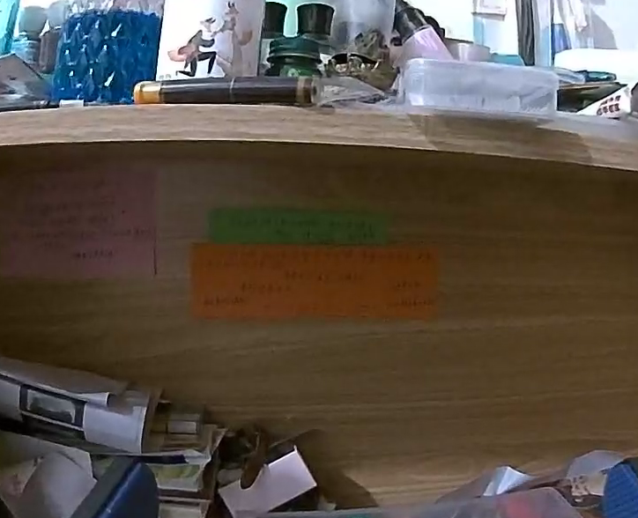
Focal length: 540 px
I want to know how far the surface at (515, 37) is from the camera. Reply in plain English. Its depth is about 0.386 m.
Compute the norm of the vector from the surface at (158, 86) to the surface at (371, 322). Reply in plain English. They're about 0.295 m apart.
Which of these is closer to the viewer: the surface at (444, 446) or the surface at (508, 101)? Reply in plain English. Pretty sure it's the surface at (508, 101).
